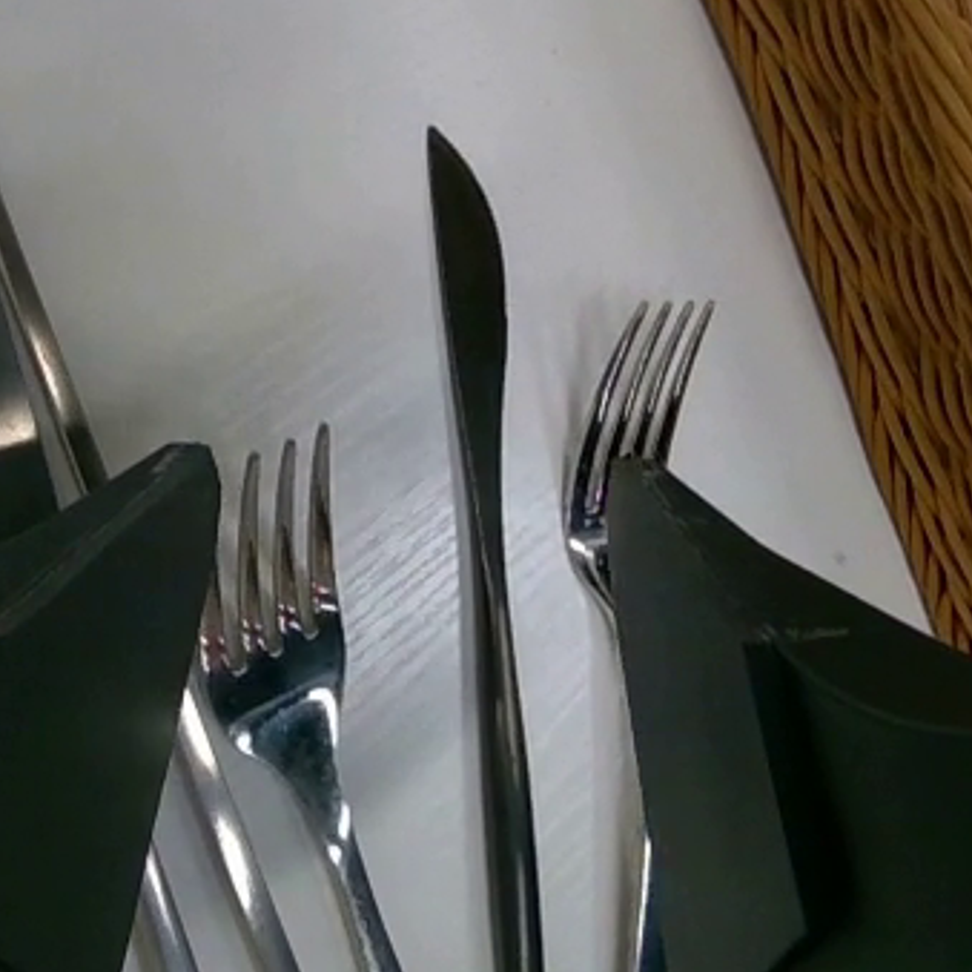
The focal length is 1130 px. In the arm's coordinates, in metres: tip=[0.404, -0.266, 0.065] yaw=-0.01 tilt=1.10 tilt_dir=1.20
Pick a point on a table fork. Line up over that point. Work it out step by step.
Table fork: at (270, 640)
Where the gripper would land: (249, 474)
Error right in the image ≈ 0.004 m
Error up in the image ≈ -0.028 m
Image right, in the arm's axes = (cos(yaw), sin(yaw)) = (cos(-0.01), sin(-0.01)) = (1.000, -0.010)
Image up, in the arm's axes = (-sin(yaw), cos(yaw)) = (0.010, 1.000)
Move = error right × image right + error up × image up = 0.004 × (1.000, -0.010) + (-0.028) × (0.010, 1.000) = (0.004, -0.028) m
Goal = tip + move = (0.404, -0.266) + (0.004, -0.028) = (0.408, -0.294) m
Distance to move = √(0.004² + (-0.028)²) = 0.028 m
Lined up before moving (within 0.02 m)? 0.028 ≥ 0.02, so no
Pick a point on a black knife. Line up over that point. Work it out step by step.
Black knife: at (468, 262)
Where the gripper would land: (249, 474)
Error right in the image ≈ 0.044 m
Error up in the image ≈ 0.040 m
Image right, in the arm's axes = (cos(yaw), sin(yaw)) = (cos(-0.01), sin(-0.01)) = (1.000, -0.010)
Image up, in the arm's axes = (-sin(yaw), cos(yaw)) = (0.010, 1.000)
Move = error right × image right + error up × image up = 0.044 × (1.000, -0.010) + 0.040 × (0.010, 1.000) = (0.044, 0.040) m
Goal = tip + move = (0.404, -0.266) + (0.044, 0.040) = (0.448, -0.226) m
Distance to move = √(0.044² + 0.040²) = 0.059 m
Lined up before moving (within 0.02 m)? 0.059 ≥ 0.02, so no
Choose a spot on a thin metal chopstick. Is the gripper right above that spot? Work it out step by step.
Thin metal chopstick: at (207, 778)
Where the gripper would land: (249, 474)
Error right in the image ≈ -0.006 m
Error up in the image ≈ -0.049 m
Image right, in the arm's axes = (cos(yaw), sin(yaw)) = (cos(-0.01), sin(-0.01)) = (1.000, -0.010)
Image up, in the arm's axes = (-sin(yaw), cos(yaw)) = (0.010, 1.000)
Move = error right × image right + error up × image up = -0.006 × (1.000, -0.010) + (-0.049) × (0.010, 1.000) = (-0.006, -0.049) m
Goal = tip + move = (0.404, -0.266) + (-0.006, -0.049) = (0.398, -0.315) m
Distance to move = √((-0.006)² + (-0.049)²) = 0.049 m
Lined up (within 0.02 m)? 0.049 ≥ 0.02, so no
